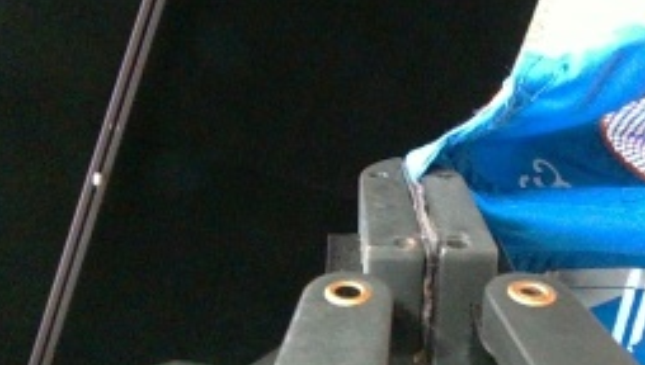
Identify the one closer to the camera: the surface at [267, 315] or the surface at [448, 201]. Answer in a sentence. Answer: The surface at [448, 201] is closest.
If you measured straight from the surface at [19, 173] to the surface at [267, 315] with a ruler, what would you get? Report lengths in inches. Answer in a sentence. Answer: My estimate is 22.4 inches.
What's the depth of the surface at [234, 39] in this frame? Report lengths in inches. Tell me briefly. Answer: Close to 41.0 inches.
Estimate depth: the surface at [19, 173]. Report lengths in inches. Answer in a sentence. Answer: It's 39.9 inches away.
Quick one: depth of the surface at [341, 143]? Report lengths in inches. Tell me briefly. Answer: Depth: 45.3 inches.
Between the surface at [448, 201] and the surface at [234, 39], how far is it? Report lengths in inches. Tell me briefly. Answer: Roughly 39.4 inches in a straight line.
